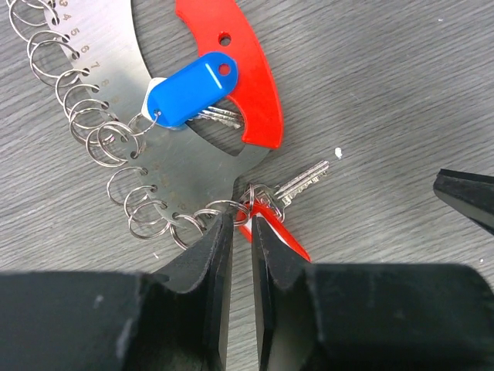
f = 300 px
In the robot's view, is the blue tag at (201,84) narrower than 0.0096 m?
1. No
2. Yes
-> 1. No
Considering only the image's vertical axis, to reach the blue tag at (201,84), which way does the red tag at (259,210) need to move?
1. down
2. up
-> 2. up
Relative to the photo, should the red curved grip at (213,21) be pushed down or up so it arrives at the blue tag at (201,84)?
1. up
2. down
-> 2. down
